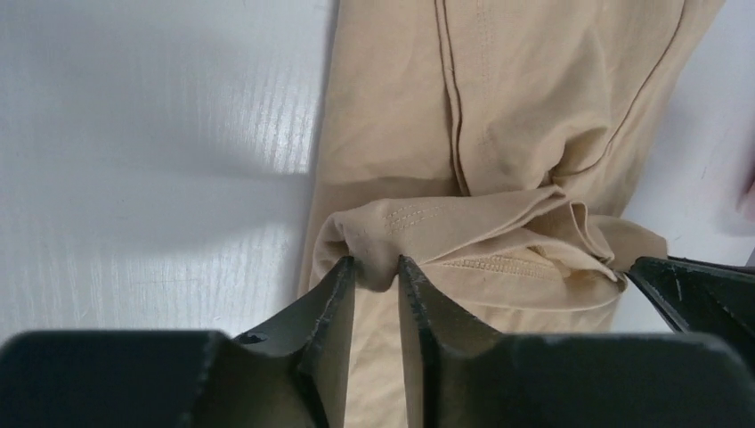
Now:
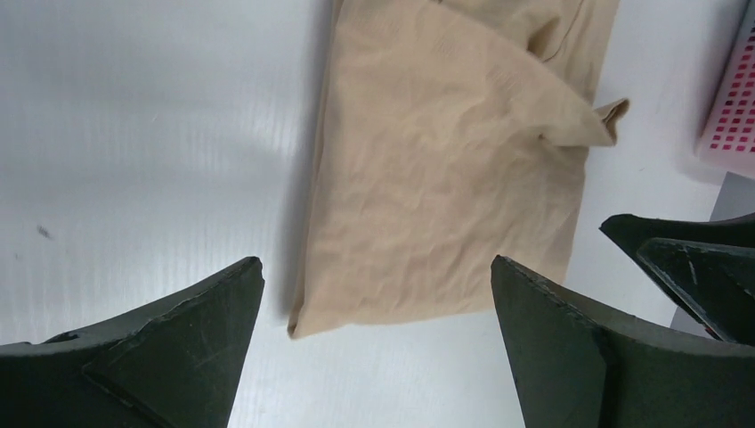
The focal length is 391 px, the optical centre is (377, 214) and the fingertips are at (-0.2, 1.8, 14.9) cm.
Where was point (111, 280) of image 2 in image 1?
out of view
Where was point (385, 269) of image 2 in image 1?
[378, 420]
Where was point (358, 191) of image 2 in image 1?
[351, 353]
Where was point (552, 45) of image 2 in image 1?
[594, 154]
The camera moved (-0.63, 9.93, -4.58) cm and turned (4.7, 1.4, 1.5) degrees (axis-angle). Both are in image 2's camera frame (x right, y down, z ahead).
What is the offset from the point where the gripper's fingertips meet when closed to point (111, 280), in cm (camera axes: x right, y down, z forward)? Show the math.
Same point in image 1: out of view, so can't triangulate
Depth by eye ~ 18.6 cm
Right of the camera = (x - centre x) * depth / focal length = (111 - 377) * 18.6 / 391 = -12.7 cm
Down from the camera = (y - centre y) * depth / focal length = (280 - 214) * 18.6 / 391 = 3.1 cm
From the fingertips = (right, down, depth) - fingertips = (-12.7, 3.1, 18.6) - (-0.2, 1.8, 14.9) = (-12.5, 1.3, 3.7) cm
Would the fingertips close on that exact spot? no
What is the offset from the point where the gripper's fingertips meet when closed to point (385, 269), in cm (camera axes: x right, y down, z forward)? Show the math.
Same point in image 1: (378, 420)
Lens distortion: small
Without the rotation = (378, 420) rotated by (-4.7, -1.4, -1.5) degrees = (374, 463)
Parallax in y = 463 - 269 = 194 px
Pixels from centre = 463 - 214 = 249 px
Depth = (focal length * move down - pixels from centre * move ahead) / parallax = (391 * 9.93 - 249 * (-4.58)) / 194 = (3882.63 - (-1140.42)) / 194 = 5023.05 / 194 = 25.9 cm
Right of the camera = (x - centre x) * depth / focal length = (385 - 377) * 25.9 / 391 = 0.5 cm
Down from the camera = (y - centre y) * depth / focal length = (269 - 214) * 25.9 / 391 = 3.6 cm
From the fingertips = (right, down, depth) - fingertips = (0.5, 3.6, 25.9) - (-0.2, 1.8, 14.9) = (0.7, 1.8, 11.0) cm
Would the fingertips close on that exact spot? no
